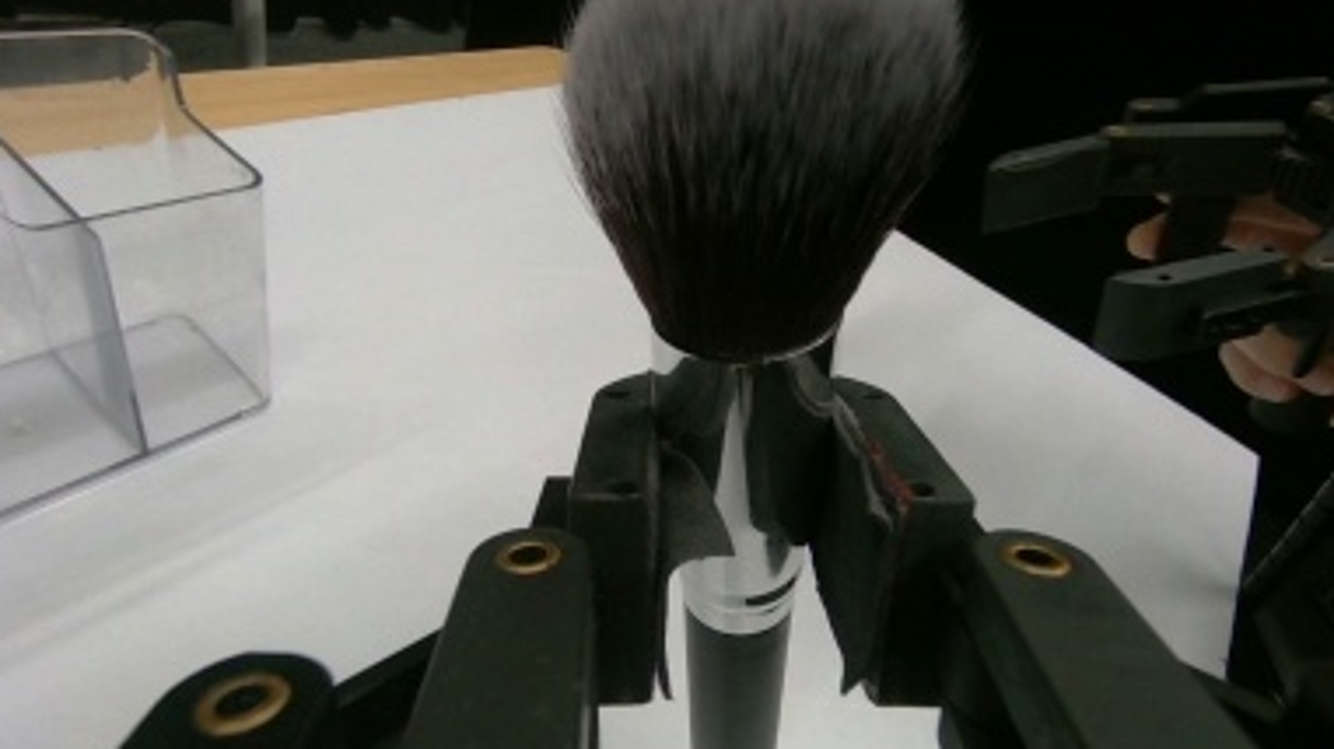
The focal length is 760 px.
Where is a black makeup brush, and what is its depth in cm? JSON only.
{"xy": [761, 92], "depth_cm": 6.6}
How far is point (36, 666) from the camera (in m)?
0.182
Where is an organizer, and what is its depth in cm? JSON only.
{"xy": [92, 218], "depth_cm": 17.4}
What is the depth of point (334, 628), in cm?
21.1
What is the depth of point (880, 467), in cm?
7.9
